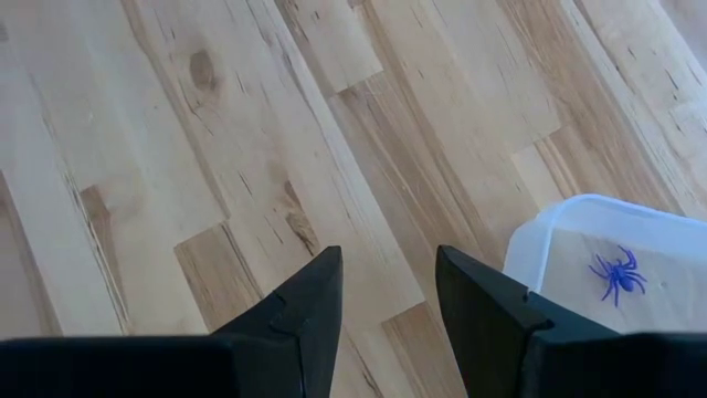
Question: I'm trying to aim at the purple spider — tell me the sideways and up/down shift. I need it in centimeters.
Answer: right by 14.6cm; down by 6.3cm

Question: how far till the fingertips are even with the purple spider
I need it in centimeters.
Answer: 8.8cm

